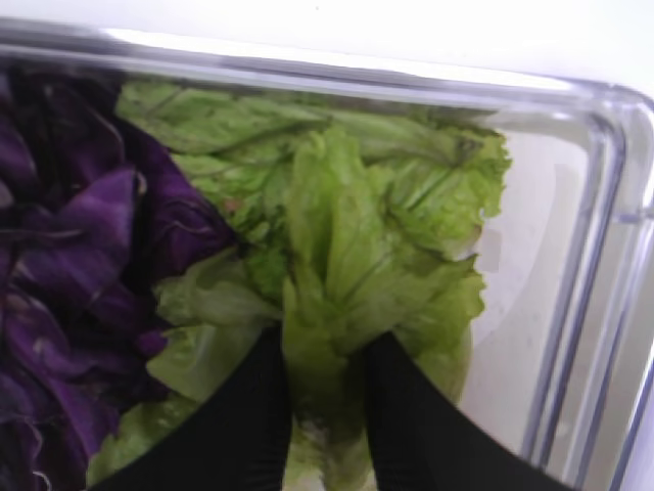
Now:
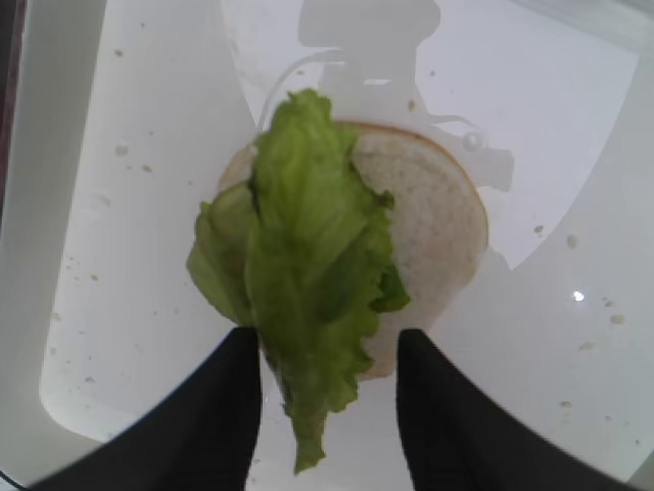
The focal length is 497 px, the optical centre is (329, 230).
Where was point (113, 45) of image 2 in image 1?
out of view
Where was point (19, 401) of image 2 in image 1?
out of view
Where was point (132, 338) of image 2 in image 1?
out of view
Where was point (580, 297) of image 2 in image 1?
out of view
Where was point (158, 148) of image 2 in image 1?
out of view
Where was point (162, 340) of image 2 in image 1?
out of view
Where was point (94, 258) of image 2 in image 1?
out of view
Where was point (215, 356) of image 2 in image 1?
on the gripper
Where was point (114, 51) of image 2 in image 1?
out of view
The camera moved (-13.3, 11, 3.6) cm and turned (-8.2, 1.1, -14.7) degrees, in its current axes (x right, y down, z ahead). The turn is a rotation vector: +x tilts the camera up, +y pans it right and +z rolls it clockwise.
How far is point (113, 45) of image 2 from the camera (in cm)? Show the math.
In image 1: out of view, so can't triangulate
Depth by eye ≈ 15.3 cm
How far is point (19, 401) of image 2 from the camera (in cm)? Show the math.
In image 1: out of view, so can't triangulate
Depth by eye ≈ 19.8 cm
